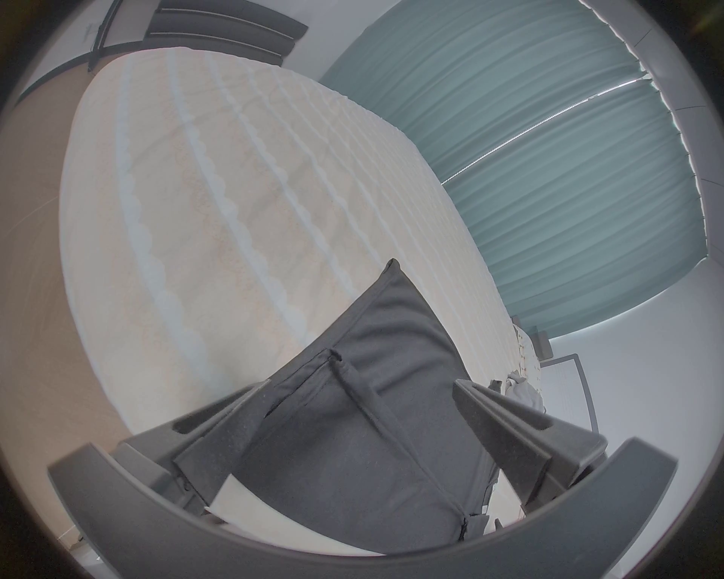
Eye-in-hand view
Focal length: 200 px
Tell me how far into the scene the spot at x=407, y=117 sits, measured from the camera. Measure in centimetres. About 125.9 cm.
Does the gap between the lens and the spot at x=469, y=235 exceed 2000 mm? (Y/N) N
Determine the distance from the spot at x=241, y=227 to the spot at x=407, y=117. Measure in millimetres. Approximately 1820 mm.
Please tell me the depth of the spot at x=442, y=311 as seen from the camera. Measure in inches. I'd say 14.6 in.
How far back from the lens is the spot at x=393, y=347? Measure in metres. The spot at x=393, y=347 sits about 0.220 m away.
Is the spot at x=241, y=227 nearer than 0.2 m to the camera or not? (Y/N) Y
